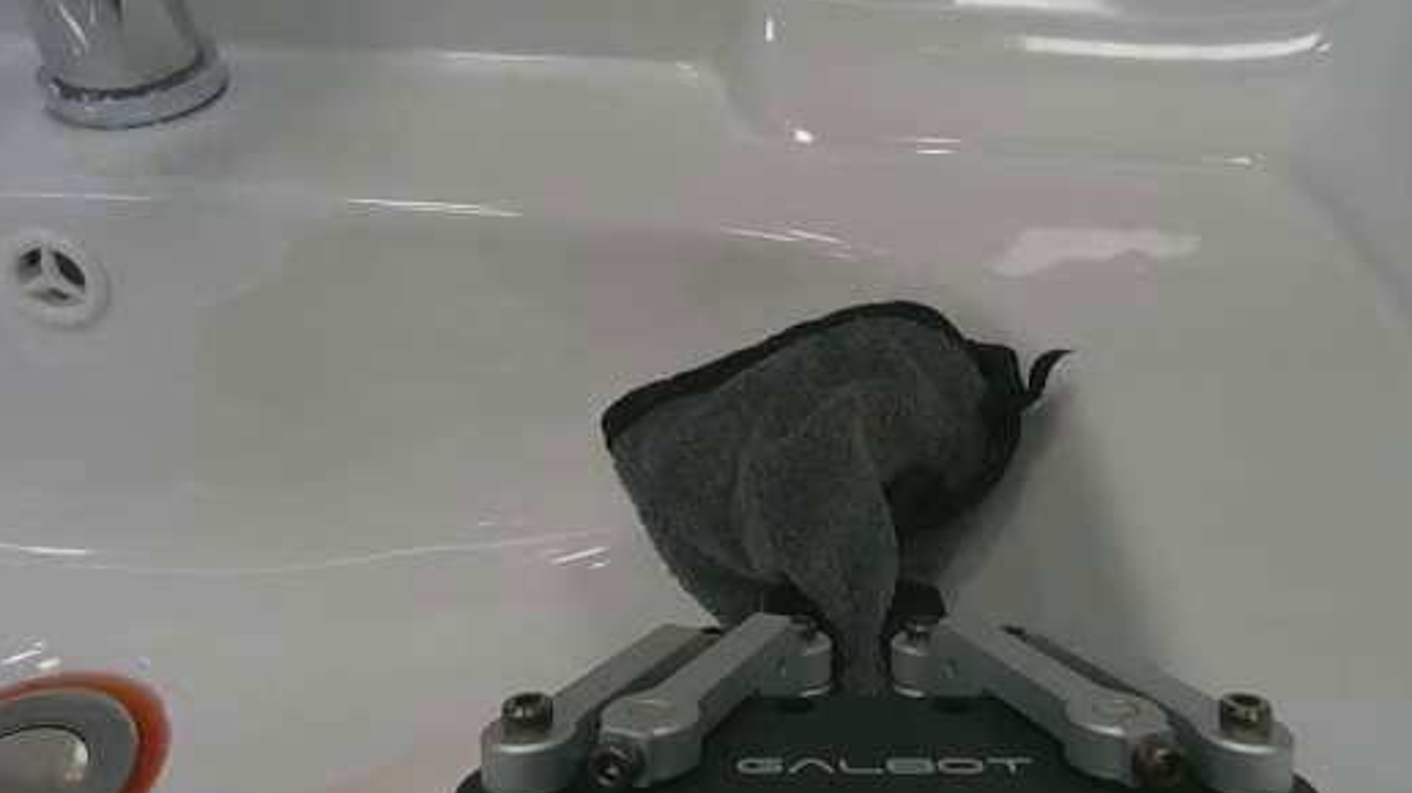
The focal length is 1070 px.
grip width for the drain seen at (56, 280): 2.6cm
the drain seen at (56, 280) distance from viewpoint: 29.0cm
